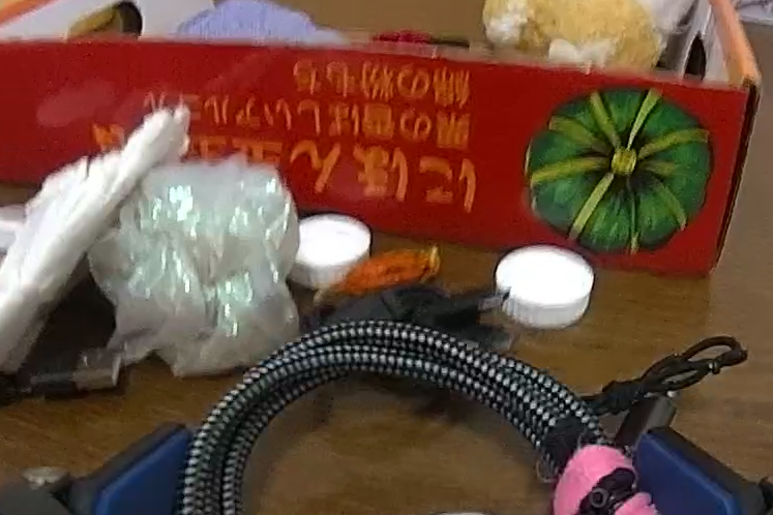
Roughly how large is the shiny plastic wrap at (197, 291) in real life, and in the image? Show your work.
Real size ≈ 5.8 cm
Edge pixels: (185, 162), (205, 372)
Apparent size = √((205 - 185)² + (372 - 162)²) = 211 px
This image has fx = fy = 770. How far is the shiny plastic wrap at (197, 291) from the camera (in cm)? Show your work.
Depth = focal length × real size / apparent size = 770 × 5.8 / 211 = 21.2 cm
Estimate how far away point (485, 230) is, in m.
0.262
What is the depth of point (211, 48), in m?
0.249
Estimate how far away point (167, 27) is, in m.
0.441
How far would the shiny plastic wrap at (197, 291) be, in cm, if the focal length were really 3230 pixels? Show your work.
Depth = focal length × real size / apparent size = 3230 × 5.8 / 211 = 88.8 cm
